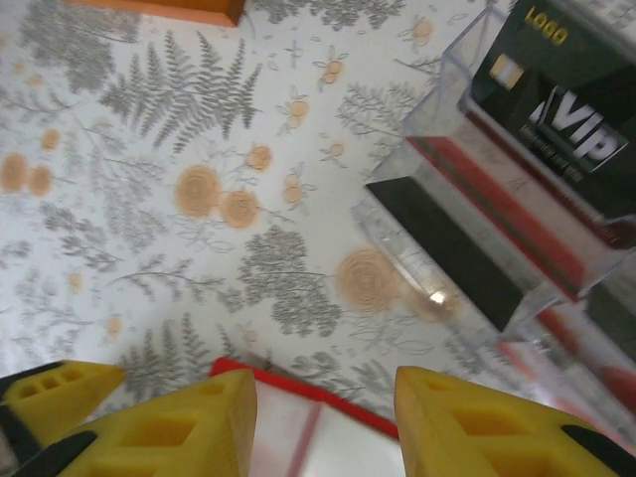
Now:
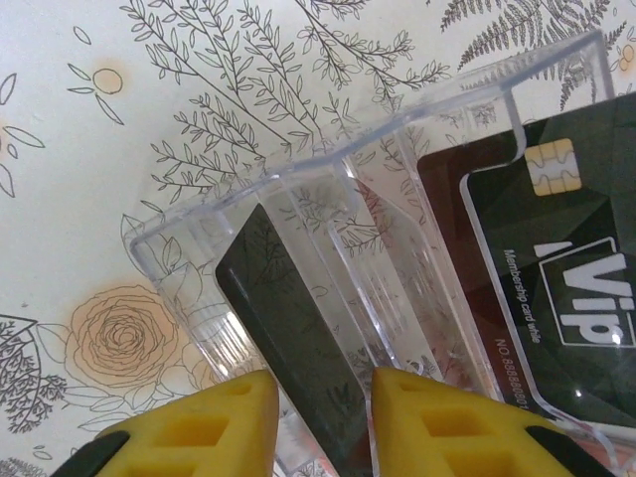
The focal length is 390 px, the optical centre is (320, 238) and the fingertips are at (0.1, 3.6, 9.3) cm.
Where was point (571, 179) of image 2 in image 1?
[515, 72]
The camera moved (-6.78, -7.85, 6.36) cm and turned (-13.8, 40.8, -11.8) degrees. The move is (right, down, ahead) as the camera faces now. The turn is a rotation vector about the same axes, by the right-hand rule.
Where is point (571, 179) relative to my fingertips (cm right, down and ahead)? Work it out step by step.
In image 1: (515, 72)
Lens distortion: small
With the camera's turn undone = (515, 72) rotated by (13.8, -40.8, 11.8) degrees = (267, -11)
Shift in x = 267 - 571 = -304 px
Pixels from centre = 267 - 320 = -53 px
Depth = (focal length * move right - pixels from centre * move ahead) / shift = (390 * (-6.78) - (-53) * 6.36) / (-304) = (-2644.2 - (-337.08)) / (-304) = -2307.12 / (-304) = 7.6 cm
Right of the camera = (x - centre x) * depth / focal length = (571 - 320) * 7.6 / 390 = 4.9 cm
Down from the camera = (y - centre y) * depth / focal length = (179 - 238) * 7.6 / 390 = -1.1 cm
Offset = (right, down, depth) - fingertips = (4.9, -1.1, 7.6) - (0.1, 3.6, 9.3) = (4.8, -4.7, -1.7) cm
Would closing now pinch that exact spot? no
